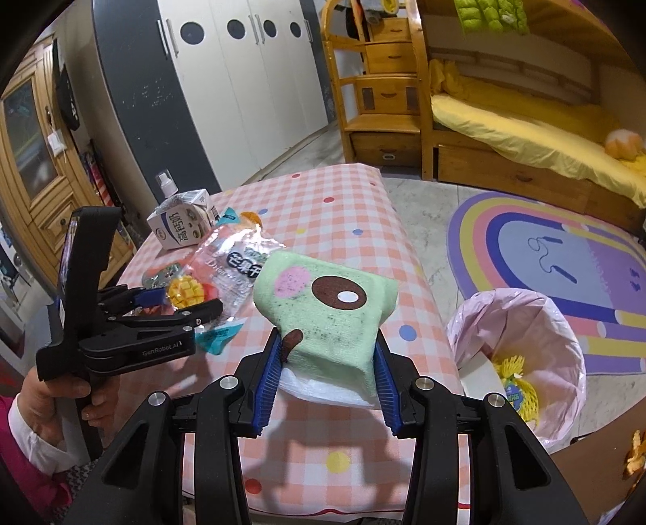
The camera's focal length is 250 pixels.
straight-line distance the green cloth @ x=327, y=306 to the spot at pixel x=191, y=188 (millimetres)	1271
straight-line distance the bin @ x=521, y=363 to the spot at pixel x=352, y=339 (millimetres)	453
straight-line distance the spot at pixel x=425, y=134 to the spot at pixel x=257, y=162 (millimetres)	1053
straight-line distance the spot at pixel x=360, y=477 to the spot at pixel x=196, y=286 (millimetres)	213
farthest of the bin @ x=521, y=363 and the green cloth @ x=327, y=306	bin
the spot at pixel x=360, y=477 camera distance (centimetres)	10.9
